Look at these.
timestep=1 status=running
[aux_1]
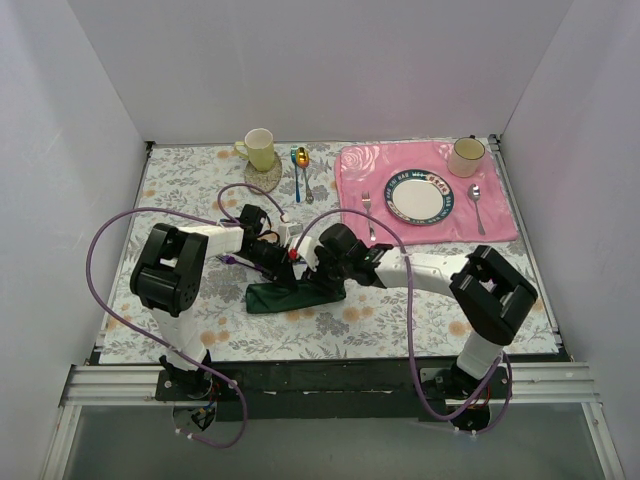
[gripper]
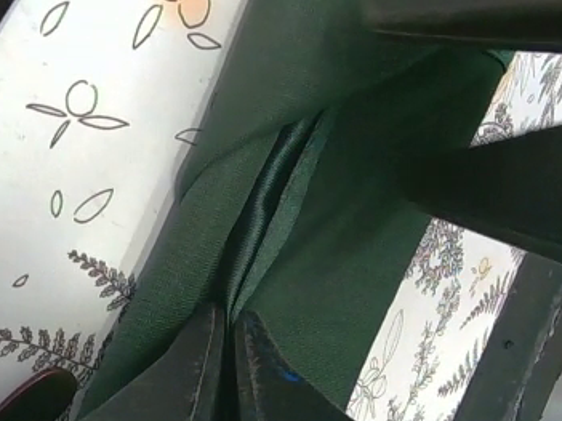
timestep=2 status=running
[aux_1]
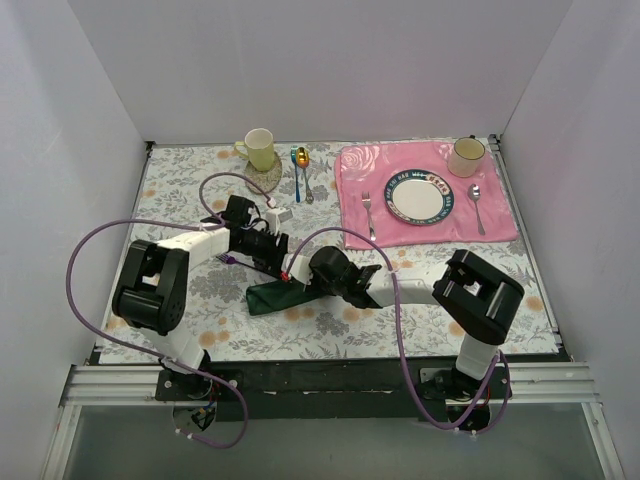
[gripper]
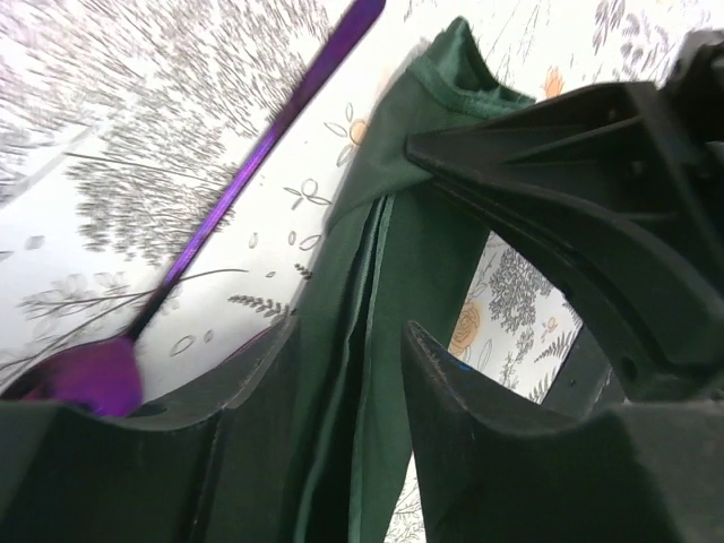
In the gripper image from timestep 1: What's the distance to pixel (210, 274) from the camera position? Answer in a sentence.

The depth is 13.9 cm.

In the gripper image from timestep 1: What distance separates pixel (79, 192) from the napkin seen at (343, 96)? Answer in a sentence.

My estimate is 6.7 cm.

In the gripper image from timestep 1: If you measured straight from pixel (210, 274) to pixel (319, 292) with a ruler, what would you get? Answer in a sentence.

The distance is about 3.9 cm.

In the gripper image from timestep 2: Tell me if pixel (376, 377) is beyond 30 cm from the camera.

No.

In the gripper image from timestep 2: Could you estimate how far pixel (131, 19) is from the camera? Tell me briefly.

Looks like 12.5 cm.

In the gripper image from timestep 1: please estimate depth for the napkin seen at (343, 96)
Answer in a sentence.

The camera is 15.3 cm from the napkin seen at (343, 96).

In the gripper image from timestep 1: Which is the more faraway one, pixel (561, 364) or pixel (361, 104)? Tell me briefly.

Pixel (561, 364), I'd say.

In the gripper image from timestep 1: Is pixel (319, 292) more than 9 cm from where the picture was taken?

Yes.

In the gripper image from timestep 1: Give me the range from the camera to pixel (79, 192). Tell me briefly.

Somewhere near 12.0 cm.

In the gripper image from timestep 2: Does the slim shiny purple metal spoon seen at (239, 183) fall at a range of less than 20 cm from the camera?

Yes.

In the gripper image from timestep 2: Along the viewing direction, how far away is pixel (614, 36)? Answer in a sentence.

Pixel (614, 36) sits about 27.1 cm away.

